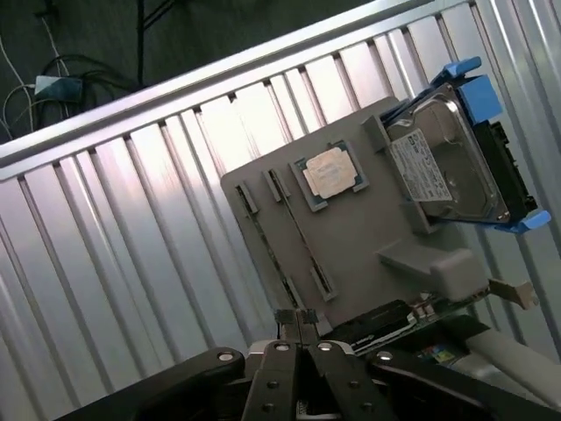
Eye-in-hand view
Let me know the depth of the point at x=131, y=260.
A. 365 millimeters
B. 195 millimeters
A
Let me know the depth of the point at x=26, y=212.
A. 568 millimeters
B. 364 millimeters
B
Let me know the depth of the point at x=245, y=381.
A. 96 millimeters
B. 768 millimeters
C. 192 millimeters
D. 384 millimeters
A
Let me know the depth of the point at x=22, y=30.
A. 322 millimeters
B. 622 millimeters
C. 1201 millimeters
C
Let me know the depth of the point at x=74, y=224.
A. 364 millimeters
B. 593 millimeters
A
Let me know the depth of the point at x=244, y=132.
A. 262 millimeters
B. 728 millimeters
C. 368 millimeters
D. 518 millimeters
C
